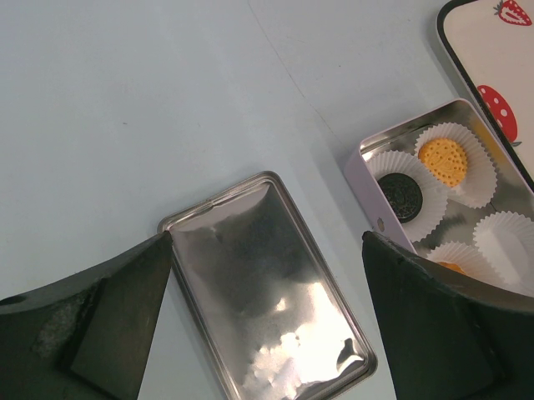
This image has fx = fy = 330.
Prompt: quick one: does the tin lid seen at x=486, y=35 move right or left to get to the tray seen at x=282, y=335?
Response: Left.

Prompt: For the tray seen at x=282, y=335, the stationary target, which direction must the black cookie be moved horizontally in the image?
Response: Left.

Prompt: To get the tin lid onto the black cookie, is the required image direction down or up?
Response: Down.

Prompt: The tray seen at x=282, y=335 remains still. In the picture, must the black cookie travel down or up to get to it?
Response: Down.

